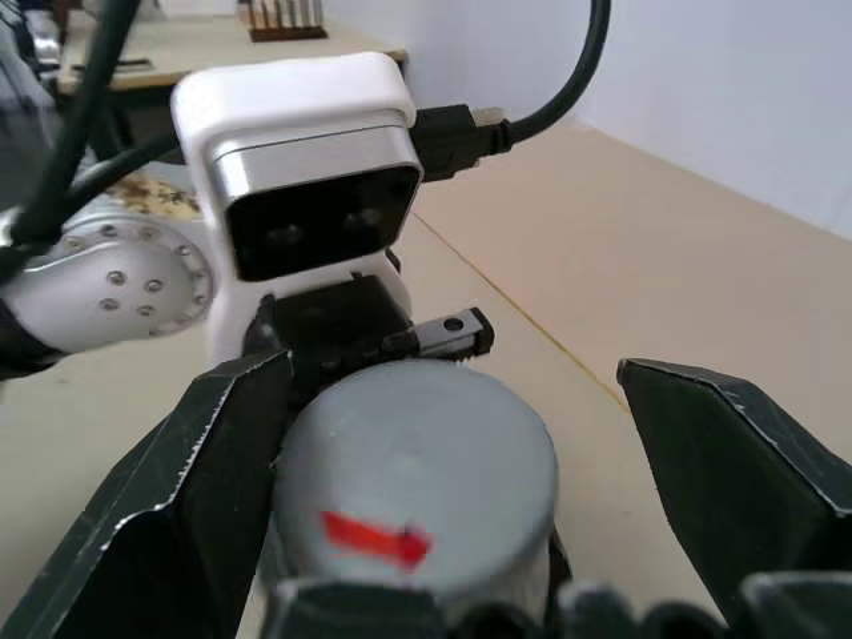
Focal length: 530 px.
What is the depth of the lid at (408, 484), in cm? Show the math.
Real span ≈ 4.6 cm
Endpoints: (276, 470), (557, 501)
Apparent span = √((557 − 276)² + (501 − 470)²) = 283 px
Distance = focal length × real span / apparent span = 530 × 4.6 / 283 = 8.6 cm
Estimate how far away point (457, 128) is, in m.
0.129
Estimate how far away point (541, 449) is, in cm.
8.9
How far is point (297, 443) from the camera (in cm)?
9.0
